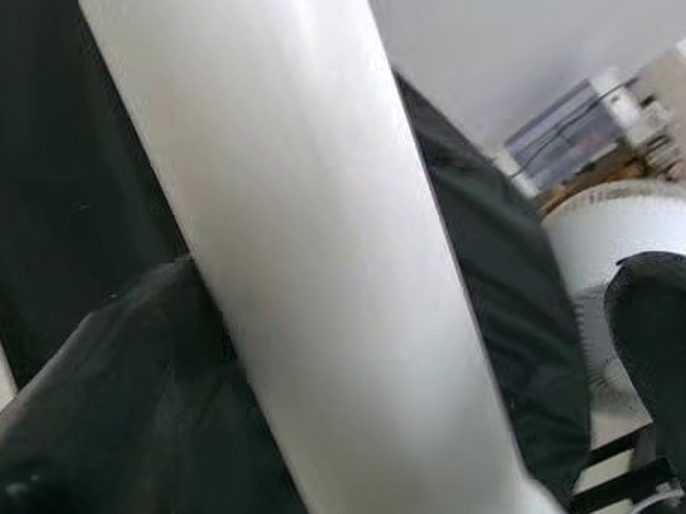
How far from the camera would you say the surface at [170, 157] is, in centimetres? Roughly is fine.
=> The camera is 8 centimetres from the surface at [170, 157].
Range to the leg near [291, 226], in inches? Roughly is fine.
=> It's about 3 inches away.
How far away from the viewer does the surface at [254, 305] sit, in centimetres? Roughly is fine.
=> It's 8 centimetres away.
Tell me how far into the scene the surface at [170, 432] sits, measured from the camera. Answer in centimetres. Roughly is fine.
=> I'd estimate 7 centimetres.
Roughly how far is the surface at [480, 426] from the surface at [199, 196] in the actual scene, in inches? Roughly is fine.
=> roughly 2 inches
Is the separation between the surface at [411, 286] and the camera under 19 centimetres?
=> yes
